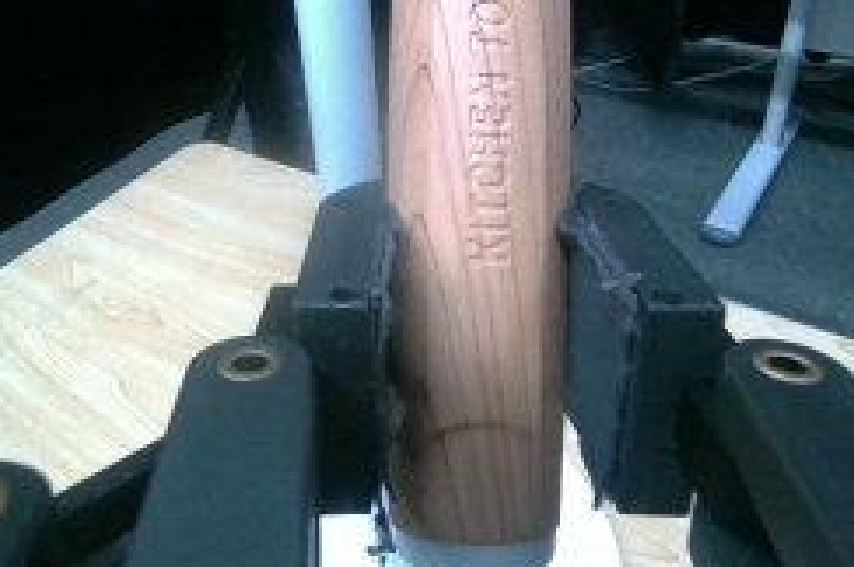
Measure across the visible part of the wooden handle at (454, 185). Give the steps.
Physical span ≈ 2.3 cm
Opposite edges: (390, 185), (568, 185)
Apparent span = 568 − 390 = 178 px
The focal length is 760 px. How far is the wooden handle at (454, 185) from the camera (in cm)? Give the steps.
Depth = focal length × physical span ÷ apparent span = 760 × 2.3 ÷ 178 = 9.8 cm
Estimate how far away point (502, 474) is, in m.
0.09
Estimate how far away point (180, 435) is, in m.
0.06
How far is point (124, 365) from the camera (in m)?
0.49
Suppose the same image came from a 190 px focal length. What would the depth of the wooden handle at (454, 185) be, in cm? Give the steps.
Depth = focal length × physical span ÷ apparent span = 190 × 2.3 ÷ 178 = 2.5 cm
